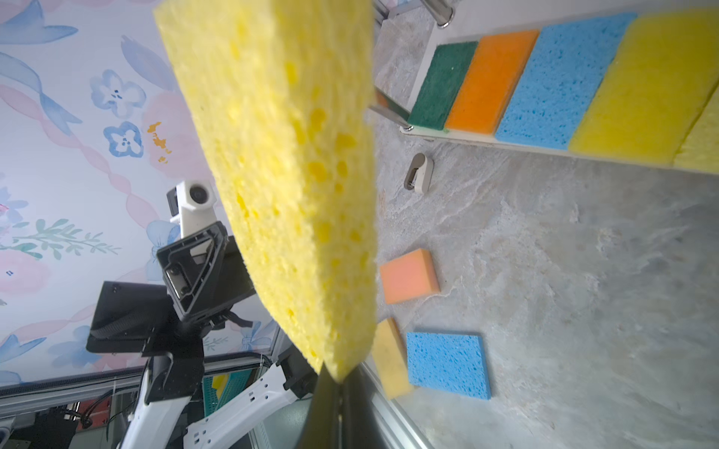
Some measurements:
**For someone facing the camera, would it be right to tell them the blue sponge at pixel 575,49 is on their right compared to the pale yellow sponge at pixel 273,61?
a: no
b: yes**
a

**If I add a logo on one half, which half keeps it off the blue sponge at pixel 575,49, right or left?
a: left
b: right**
a

